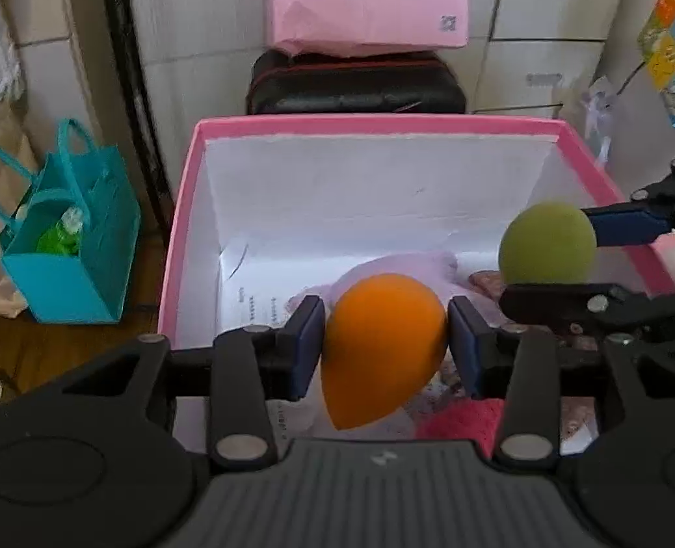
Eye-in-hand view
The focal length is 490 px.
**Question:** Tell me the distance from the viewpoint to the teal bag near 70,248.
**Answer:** 28.3 in

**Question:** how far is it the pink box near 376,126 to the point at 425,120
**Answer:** 1.0 in

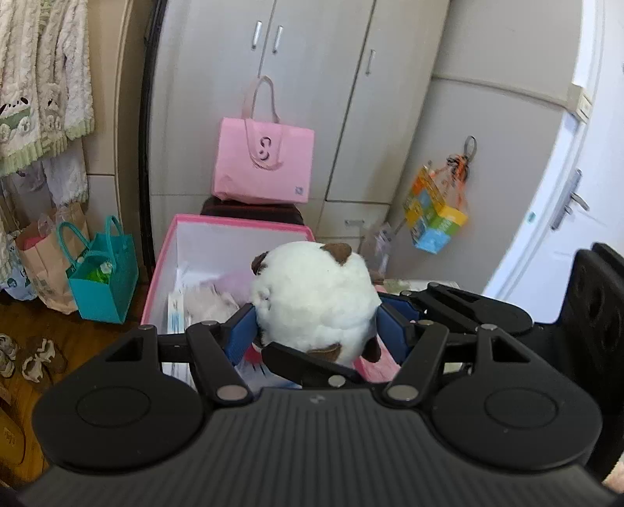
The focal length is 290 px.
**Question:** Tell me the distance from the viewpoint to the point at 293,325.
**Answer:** 4.9 in

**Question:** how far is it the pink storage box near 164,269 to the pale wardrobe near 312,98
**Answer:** 32.9 in

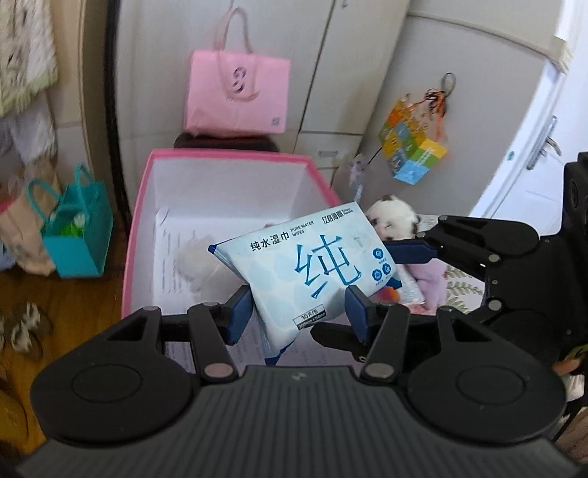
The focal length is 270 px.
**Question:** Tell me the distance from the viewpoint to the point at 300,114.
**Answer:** 40.0 in

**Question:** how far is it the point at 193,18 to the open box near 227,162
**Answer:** 25.8 in

